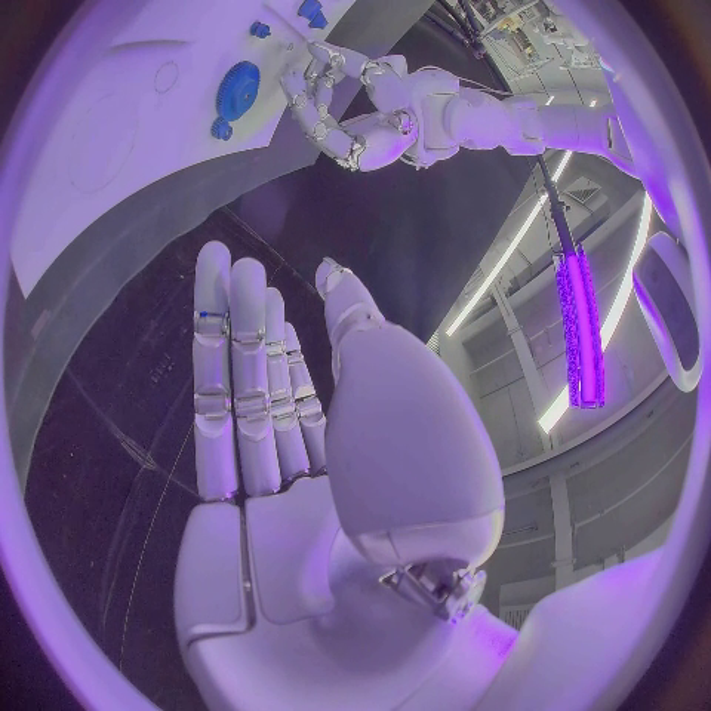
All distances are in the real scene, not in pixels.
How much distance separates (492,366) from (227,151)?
117.06 inches

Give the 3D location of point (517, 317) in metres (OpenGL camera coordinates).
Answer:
(2.113, 0.374, -1.956)

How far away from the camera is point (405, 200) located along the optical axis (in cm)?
76.5

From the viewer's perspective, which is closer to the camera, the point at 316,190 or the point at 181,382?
the point at 181,382

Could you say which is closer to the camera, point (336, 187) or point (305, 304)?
point (336, 187)

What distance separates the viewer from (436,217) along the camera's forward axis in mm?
797

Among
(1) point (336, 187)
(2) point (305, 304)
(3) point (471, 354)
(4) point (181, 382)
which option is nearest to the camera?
(4) point (181, 382)

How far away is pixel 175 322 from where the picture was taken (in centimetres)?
54.3

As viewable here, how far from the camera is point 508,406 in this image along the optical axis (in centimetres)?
194.0

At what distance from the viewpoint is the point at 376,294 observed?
103.7cm

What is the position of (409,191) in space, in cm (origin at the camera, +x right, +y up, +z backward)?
(26.8, 57.6, -74.5)

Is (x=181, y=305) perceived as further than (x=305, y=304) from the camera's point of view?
No

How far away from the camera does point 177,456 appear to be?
0.489 meters

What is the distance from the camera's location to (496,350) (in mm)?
2259

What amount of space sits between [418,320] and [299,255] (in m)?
0.729

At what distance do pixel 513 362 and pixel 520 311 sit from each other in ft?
1.711

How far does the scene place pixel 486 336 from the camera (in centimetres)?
243.7

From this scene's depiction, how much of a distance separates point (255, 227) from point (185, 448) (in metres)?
0.810

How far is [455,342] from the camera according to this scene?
8.224ft

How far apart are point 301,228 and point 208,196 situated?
2.240 feet

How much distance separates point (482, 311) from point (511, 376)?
878mm

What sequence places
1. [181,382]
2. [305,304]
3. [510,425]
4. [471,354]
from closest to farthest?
[181,382], [305,304], [510,425], [471,354]

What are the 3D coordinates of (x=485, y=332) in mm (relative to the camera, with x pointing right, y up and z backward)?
(1912, 253, -2415)
